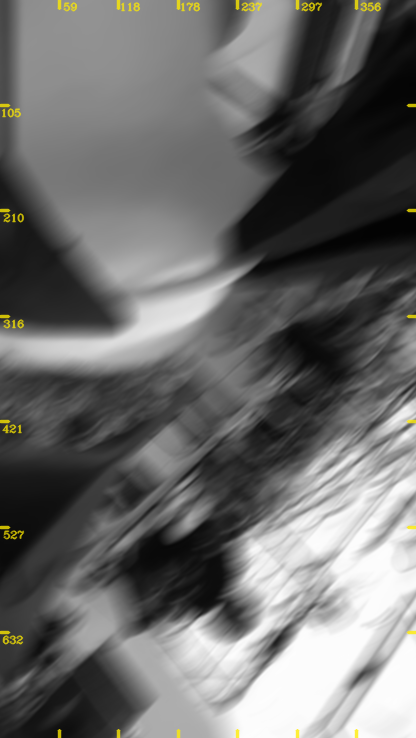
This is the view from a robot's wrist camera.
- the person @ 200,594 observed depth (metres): 2.89
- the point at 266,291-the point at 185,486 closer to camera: point at 185,486
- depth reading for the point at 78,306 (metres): 0.08
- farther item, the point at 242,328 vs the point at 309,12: point at 242,328
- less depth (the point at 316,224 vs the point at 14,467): point at 14,467
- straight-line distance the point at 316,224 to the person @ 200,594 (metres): 3.09
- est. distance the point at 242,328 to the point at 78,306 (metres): 4.17
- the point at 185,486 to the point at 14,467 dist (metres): 2.71
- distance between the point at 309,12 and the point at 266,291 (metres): 3.53
